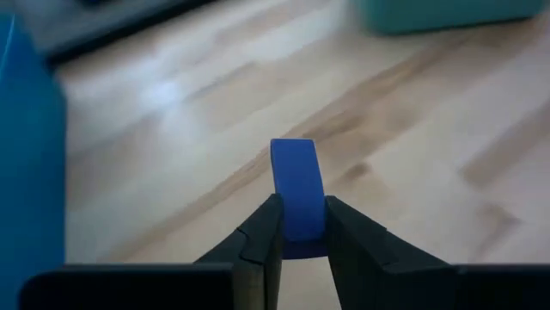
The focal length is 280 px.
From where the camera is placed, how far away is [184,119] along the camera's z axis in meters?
0.235

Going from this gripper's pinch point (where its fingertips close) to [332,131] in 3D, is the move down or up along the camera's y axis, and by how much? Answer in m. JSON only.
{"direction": "up", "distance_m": 0.039}

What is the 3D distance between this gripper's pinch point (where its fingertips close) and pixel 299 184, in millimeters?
9

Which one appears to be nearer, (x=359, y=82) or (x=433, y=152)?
(x=433, y=152)

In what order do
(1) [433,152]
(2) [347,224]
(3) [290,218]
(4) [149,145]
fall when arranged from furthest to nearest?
(4) [149,145] > (1) [433,152] > (3) [290,218] > (2) [347,224]

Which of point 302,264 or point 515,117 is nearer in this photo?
point 302,264

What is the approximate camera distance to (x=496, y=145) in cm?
19.7

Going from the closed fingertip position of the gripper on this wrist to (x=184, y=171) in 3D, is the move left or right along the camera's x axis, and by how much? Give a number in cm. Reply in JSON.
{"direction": "left", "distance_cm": 7.9}

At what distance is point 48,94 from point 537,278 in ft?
0.981

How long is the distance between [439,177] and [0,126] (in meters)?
0.271

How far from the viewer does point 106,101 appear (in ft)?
0.835

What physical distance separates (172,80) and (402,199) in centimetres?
22.4

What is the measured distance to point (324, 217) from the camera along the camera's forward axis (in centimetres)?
10.0

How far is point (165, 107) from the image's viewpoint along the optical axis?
9.63 inches

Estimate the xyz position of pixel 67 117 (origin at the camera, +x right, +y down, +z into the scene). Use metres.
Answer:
(-0.188, -0.036, 0.247)

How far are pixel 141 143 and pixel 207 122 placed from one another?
0.055 metres

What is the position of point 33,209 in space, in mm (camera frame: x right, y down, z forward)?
(-143, 30, 161)

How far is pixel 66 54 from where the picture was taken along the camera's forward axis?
0.289m

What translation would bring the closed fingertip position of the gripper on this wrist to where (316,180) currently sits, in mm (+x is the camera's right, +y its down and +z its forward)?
(6, -10, 5)

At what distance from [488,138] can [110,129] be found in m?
0.298

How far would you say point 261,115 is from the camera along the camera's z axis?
0.230m

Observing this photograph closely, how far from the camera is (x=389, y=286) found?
2.12 inches

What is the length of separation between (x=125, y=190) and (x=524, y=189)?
10.67 inches

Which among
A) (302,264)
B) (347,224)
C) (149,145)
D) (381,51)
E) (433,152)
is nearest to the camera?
(347,224)

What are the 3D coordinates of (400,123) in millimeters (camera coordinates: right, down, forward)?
(96, -26, 215)

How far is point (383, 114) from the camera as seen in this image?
221mm

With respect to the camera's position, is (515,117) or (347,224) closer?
(347,224)
